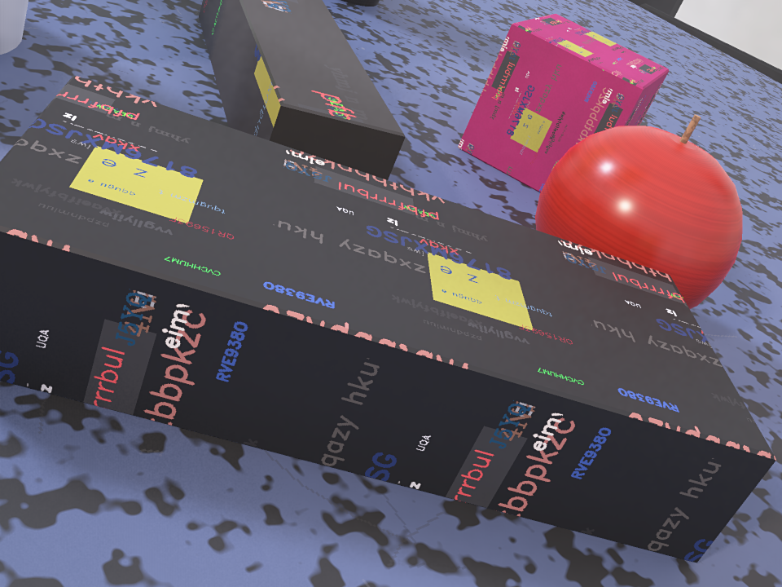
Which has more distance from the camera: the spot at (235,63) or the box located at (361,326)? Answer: The spot at (235,63)
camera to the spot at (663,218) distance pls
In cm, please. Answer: Around 30.0 cm
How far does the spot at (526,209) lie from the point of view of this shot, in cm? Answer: Around 40.4 cm
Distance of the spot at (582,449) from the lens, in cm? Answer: Around 21.5 cm
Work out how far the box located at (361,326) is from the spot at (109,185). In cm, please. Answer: Around 6.7 cm
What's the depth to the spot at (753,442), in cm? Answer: Around 22.0 cm
